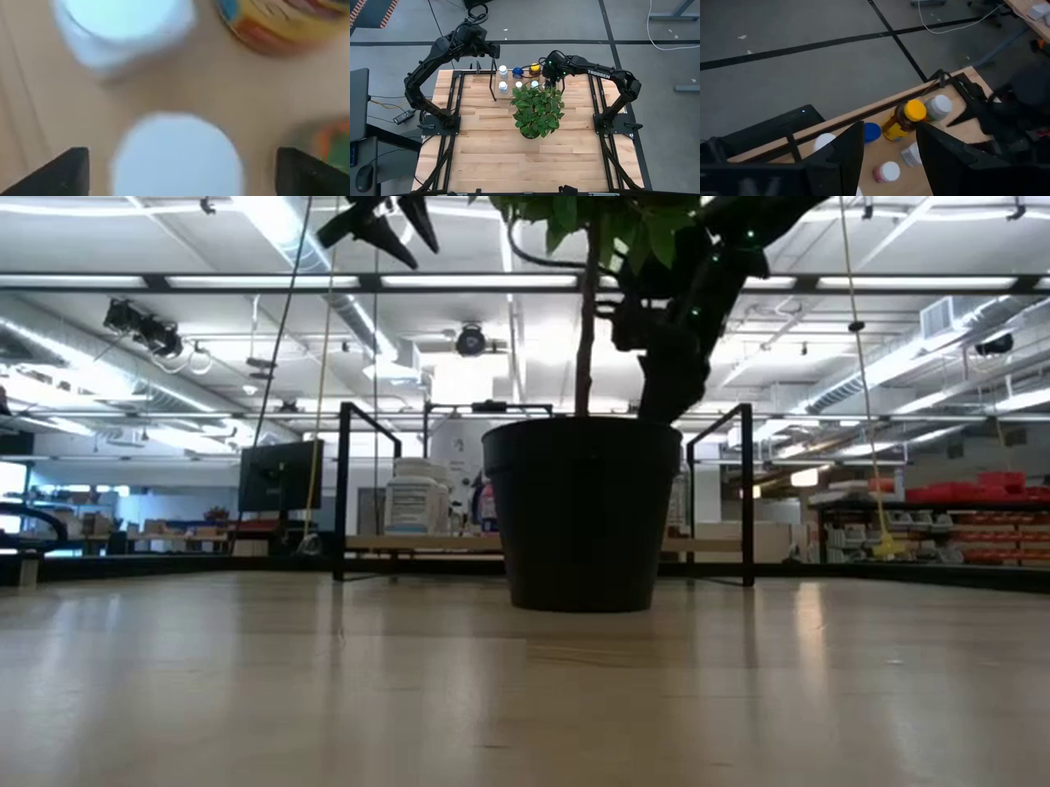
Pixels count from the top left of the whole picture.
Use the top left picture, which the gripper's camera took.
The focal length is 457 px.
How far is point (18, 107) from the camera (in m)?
0.269
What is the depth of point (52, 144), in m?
0.222
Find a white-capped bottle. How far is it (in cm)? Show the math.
Position in the image: (175, 179)
Opposite edges: (110, 181), (244, 181)
Size in the image = 244 - 110 = 134 px
Actual size: about 4.7 cm
Depth = focal length * actual size / size in the image = 457 * 4.7 / 134 = 16.0 cm
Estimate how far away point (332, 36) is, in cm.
18.8
